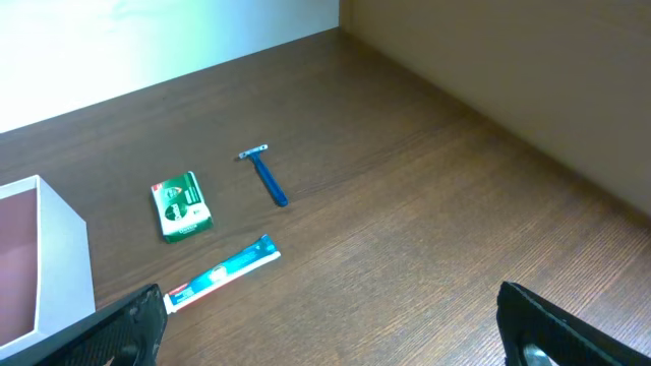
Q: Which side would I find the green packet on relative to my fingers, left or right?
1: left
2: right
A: 1
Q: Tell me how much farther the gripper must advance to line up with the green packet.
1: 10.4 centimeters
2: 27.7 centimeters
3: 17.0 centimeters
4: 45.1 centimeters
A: 2
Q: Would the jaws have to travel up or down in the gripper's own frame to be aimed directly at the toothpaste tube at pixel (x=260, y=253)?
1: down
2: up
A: 1
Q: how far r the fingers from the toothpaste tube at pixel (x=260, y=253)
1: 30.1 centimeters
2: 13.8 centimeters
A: 1
